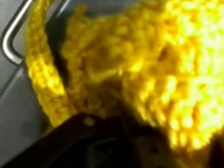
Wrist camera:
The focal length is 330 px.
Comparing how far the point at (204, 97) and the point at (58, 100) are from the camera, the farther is the point at (58, 100).
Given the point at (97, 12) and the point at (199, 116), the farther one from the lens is the point at (97, 12).
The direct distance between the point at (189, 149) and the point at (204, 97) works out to 1.8 cm.
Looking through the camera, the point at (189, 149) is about 11.2 cm away.
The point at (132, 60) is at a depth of 12.1 cm.
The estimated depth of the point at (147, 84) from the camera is 11.5 cm.
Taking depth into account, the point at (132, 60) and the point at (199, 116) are 3.0 cm apart.
